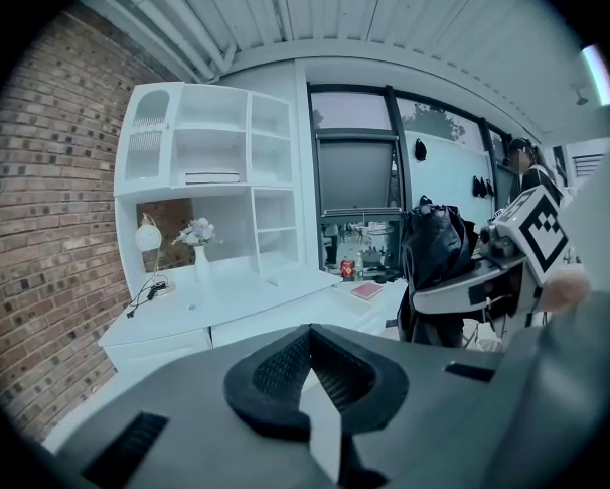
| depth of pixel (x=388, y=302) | 108.4 cm. |
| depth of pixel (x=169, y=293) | 58.2 cm. |
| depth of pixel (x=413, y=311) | 14.0 cm. |
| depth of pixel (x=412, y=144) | 125.6 cm. |
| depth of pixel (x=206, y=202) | 101.5 cm. |
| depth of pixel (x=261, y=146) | 88.6 cm. |
